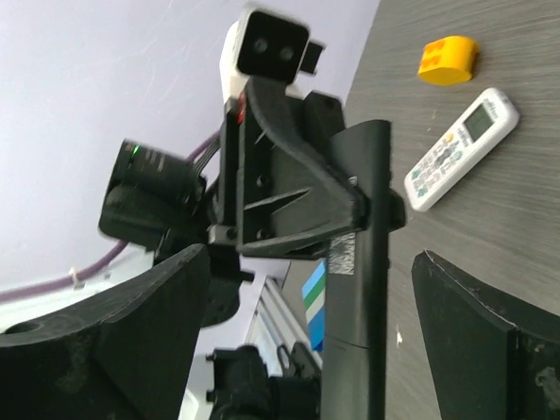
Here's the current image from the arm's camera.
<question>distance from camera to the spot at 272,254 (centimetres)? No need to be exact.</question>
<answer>21 cm</answer>
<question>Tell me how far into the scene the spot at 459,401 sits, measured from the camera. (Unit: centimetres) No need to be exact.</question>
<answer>10 cm</answer>
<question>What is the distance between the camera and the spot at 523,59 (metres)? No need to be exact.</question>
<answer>0.34 m</answer>
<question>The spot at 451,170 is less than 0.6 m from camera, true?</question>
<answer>yes</answer>
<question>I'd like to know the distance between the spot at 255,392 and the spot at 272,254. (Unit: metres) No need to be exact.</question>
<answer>0.30 m</answer>
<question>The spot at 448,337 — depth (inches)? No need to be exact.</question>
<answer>4 in</answer>
